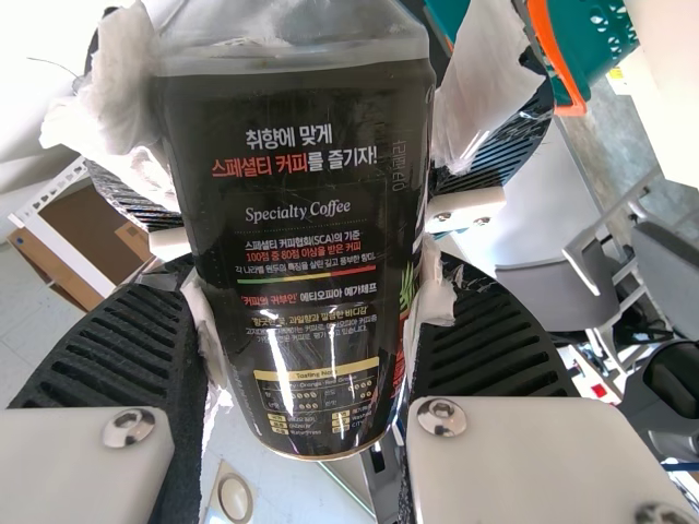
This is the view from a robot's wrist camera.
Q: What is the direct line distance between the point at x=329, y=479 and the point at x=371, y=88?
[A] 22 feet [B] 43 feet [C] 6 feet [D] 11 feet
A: [D]
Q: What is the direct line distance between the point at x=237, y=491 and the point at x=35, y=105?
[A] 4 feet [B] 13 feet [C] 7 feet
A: [C]
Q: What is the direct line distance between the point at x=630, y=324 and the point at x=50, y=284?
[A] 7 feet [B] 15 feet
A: [A]
